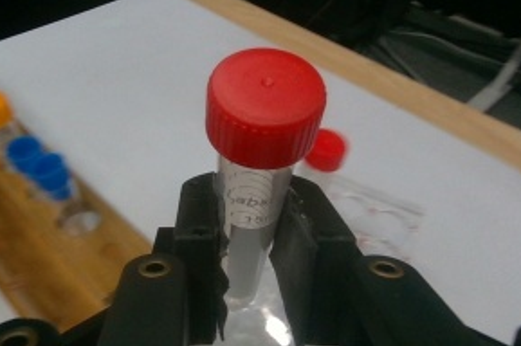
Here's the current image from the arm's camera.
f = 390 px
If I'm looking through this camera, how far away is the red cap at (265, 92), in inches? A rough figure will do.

2 inches from the camera.

